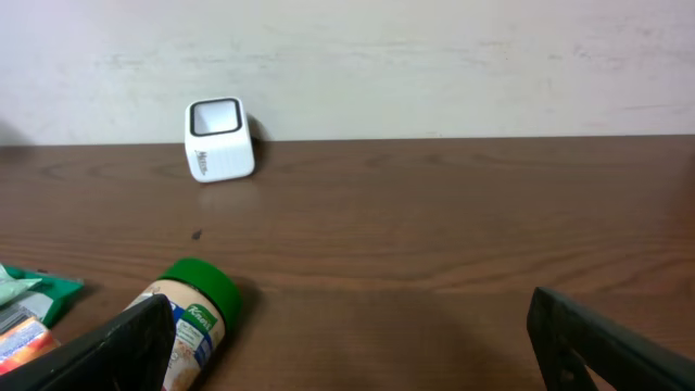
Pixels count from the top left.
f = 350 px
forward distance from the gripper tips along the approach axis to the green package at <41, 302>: 0.159 meters.
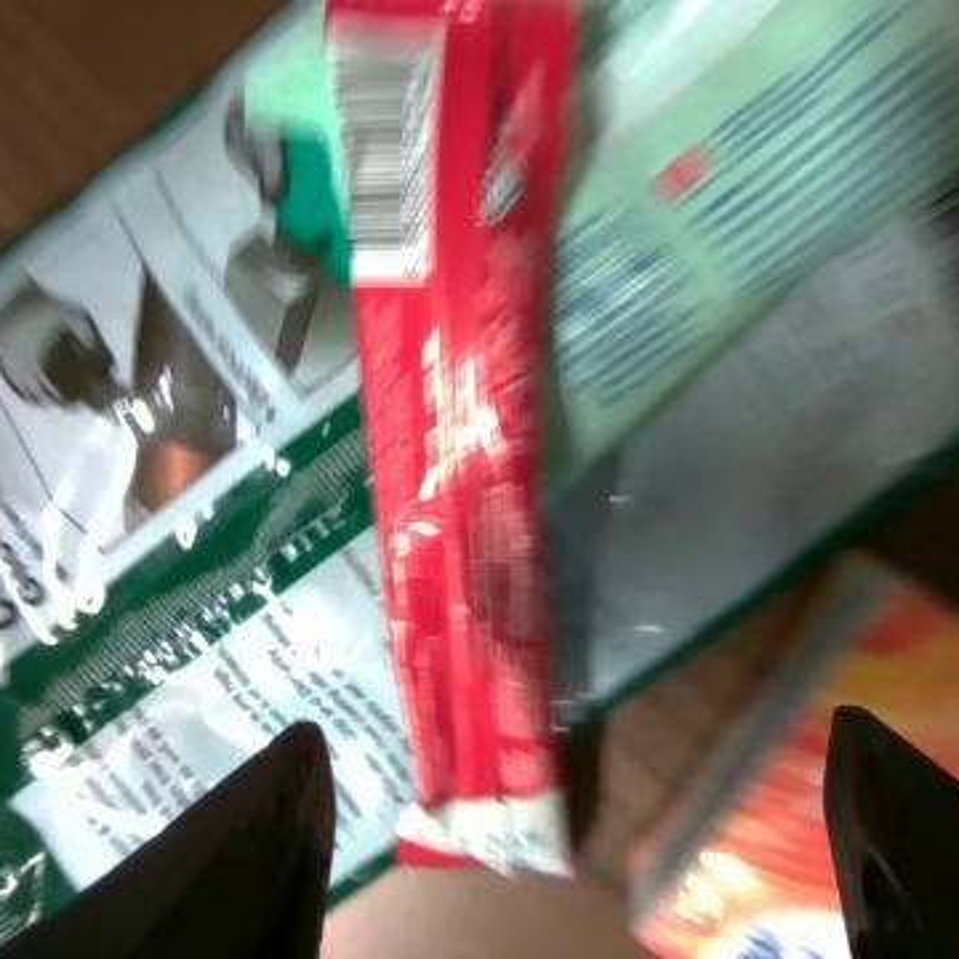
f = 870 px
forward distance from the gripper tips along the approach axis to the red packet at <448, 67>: 0.052 meters.
